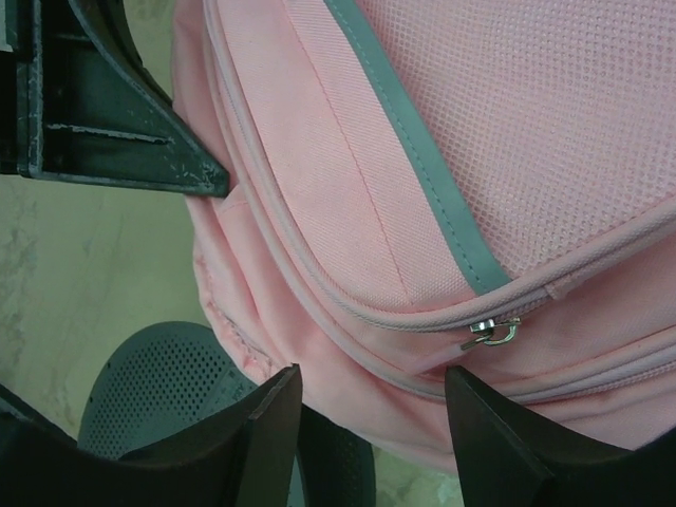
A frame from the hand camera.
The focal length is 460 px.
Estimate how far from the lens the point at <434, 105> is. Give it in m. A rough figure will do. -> about 0.13 m
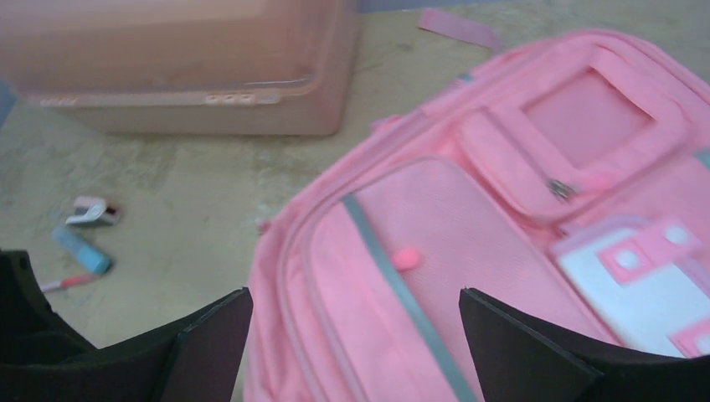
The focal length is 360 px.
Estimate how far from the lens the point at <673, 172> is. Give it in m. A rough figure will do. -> about 0.26 m
